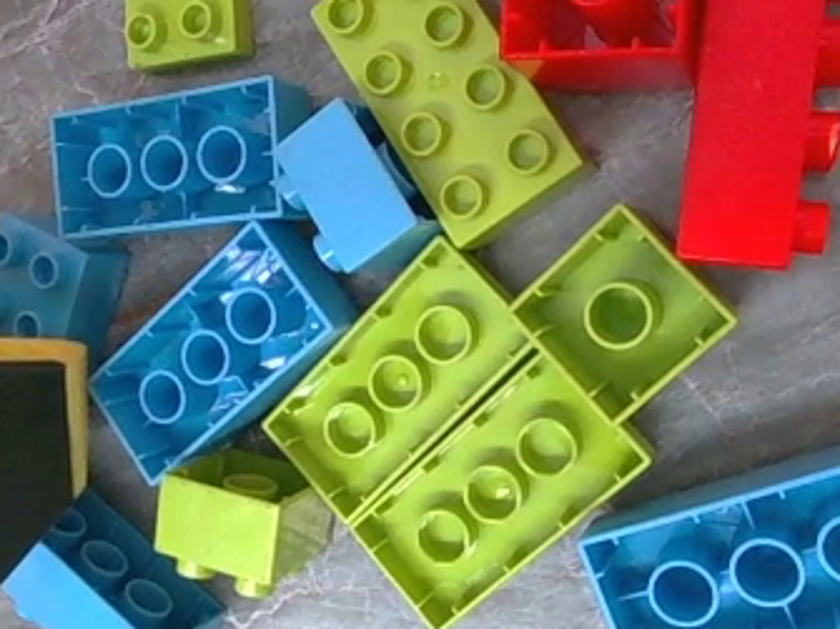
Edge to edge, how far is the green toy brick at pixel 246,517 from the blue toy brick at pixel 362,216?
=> 53 millimeters
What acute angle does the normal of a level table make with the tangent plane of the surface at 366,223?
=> 88 degrees
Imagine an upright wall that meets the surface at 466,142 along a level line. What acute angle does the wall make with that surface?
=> 88 degrees
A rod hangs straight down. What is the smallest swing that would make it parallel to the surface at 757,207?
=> 89 degrees
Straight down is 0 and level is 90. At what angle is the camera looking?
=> 20 degrees
